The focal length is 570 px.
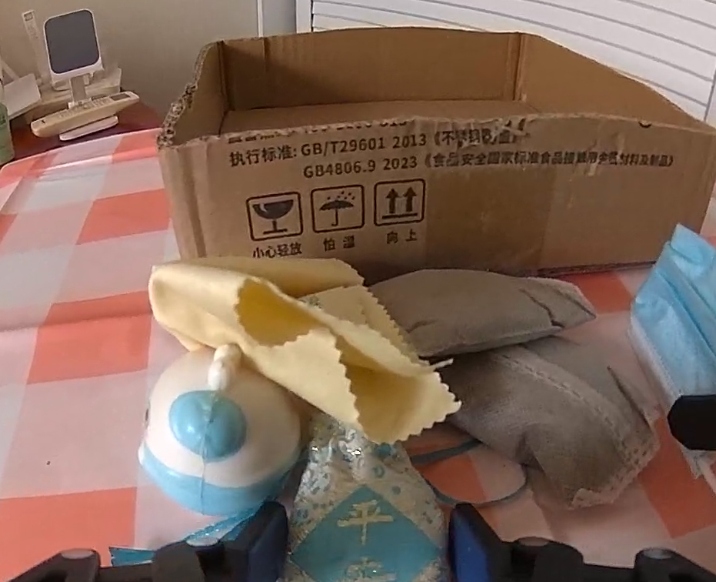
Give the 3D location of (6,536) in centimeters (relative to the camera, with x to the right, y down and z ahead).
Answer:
(-11.8, 7.6, 15.2)

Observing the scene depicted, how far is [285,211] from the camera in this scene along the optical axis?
0.717 ft

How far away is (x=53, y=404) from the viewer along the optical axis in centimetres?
20.0

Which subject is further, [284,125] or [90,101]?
[90,101]

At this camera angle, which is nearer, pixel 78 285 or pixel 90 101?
pixel 78 285

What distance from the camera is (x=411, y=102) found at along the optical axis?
17.60 inches

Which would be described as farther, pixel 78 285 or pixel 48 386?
pixel 78 285

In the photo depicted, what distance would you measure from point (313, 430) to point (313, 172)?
9.9 centimetres

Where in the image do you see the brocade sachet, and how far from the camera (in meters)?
(365,549), 0.127 meters

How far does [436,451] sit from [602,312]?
0.12m

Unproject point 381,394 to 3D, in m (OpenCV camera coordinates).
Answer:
(0.006, 0.027, 0.149)

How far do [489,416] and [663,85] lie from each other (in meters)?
0.46

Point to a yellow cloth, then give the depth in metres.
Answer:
(315, 341), 0.142 metres

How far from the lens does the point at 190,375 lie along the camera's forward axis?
14.4 centimetres

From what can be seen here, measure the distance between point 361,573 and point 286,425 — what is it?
4.4 cm

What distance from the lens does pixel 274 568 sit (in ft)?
0.38

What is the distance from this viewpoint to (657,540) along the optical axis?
0.15m

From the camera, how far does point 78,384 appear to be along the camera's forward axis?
20.9 centimetres

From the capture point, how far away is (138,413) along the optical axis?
0.20 m

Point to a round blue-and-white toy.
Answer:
[215,433]

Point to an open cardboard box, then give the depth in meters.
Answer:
(438, 172), 0.220 meters
